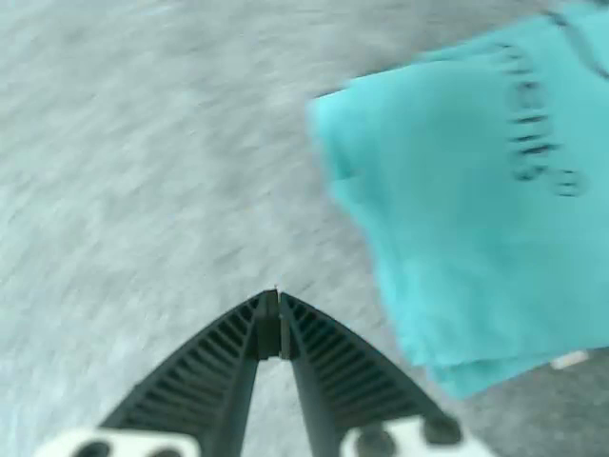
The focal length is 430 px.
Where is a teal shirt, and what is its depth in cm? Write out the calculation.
Location: (475, 209)
Edge pixels: (451, 47), (559, 355)
Span in pixels = sqrt((559 - 451)^2 + (355 - 47)^2) = 326 px
Actual span: about 14.7 cm
Depth = focal length * actual span / span in pixels = 430 * 14.7 / 326 = 19.4 cm
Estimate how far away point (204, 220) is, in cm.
22.9
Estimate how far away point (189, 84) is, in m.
0.23
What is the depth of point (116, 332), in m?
0.24
